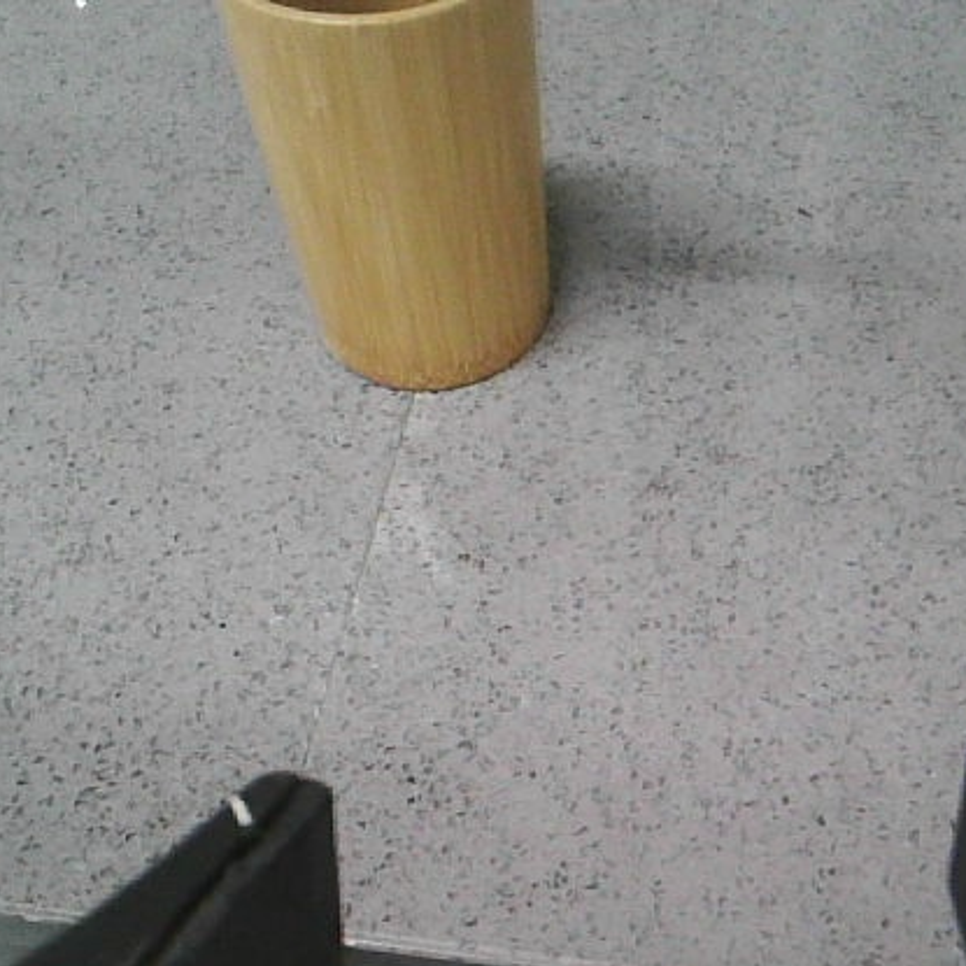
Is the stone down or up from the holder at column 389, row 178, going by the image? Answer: Down.
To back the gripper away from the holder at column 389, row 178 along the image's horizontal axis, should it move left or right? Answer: Right.
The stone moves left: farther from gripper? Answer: Yes.
